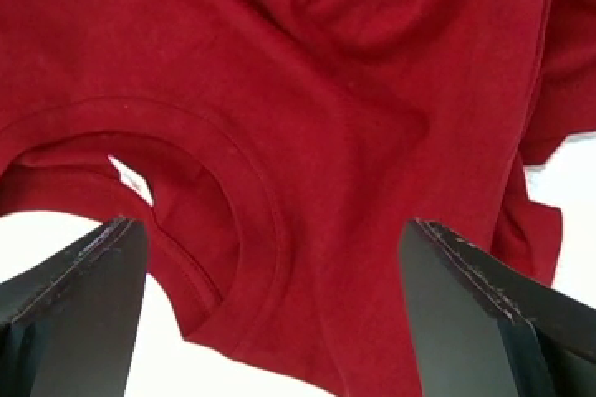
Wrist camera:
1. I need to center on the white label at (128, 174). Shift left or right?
Left, judging by the image.
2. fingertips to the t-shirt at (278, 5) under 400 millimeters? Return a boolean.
True
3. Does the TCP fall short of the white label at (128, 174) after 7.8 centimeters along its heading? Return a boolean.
True
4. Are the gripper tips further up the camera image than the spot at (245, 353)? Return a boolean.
True.
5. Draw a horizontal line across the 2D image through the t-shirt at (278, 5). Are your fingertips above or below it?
The fingertips appear below the t-shirt at (278, 5) in the 2D image.
